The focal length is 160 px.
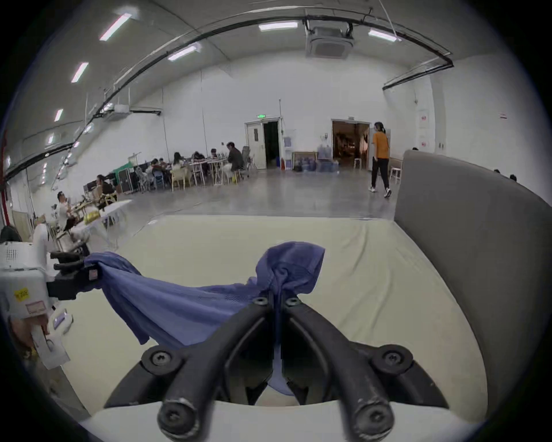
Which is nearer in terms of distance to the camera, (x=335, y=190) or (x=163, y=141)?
(x=335, y=190)

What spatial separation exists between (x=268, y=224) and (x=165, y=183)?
231.05 inches

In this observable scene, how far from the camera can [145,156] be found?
6832 mm

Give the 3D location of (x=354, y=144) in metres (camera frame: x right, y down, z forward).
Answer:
(3.475, -3.370, 6.167)

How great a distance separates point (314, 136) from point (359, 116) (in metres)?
2.105

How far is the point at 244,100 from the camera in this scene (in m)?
5.427

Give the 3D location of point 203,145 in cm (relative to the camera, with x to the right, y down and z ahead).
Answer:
(-325.8, -340.8, 641.0)

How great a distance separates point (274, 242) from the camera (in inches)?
33.24

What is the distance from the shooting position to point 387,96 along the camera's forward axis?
439.6 centimetres

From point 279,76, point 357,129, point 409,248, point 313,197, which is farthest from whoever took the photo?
point 357,129

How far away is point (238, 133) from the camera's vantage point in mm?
6083

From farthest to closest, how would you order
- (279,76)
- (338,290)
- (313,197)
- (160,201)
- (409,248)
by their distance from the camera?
(279,76)
(160,201)
(313,197)
(409,248)
(338,290)

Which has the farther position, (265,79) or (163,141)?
(163,141)

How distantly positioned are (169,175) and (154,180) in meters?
0.620

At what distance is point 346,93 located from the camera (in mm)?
4774

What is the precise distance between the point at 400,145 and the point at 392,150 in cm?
47.6

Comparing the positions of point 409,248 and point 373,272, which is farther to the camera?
point 409,248

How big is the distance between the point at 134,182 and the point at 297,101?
803.1 cm

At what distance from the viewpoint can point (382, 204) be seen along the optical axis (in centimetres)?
274.1

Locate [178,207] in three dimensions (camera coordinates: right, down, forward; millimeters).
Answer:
(-2163, -306, 3195)

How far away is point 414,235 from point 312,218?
665 mm

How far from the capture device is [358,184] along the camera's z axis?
13.474 feet

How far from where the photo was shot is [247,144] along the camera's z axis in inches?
246.69
